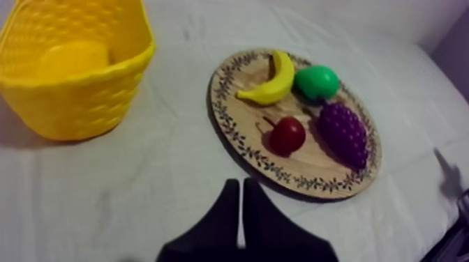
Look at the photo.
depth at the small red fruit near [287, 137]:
35.3 centimetres
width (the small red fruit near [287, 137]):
5.1 centimetres
